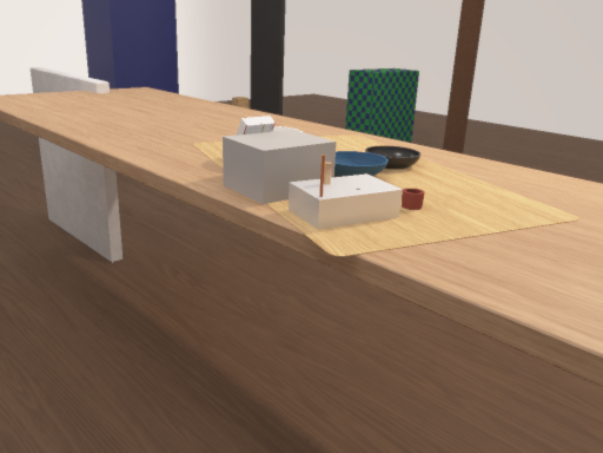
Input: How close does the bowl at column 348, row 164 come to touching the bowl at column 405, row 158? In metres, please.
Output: about 0.007 metres
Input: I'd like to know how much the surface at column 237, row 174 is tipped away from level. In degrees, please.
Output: about 90°
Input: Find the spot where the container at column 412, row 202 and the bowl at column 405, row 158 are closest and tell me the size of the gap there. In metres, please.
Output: about 0.182 metres
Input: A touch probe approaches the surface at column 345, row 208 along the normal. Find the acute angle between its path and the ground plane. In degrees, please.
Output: about 0°
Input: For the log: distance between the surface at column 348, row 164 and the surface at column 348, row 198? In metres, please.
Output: about 0.295 metres
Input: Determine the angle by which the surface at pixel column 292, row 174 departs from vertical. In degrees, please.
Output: about 0°
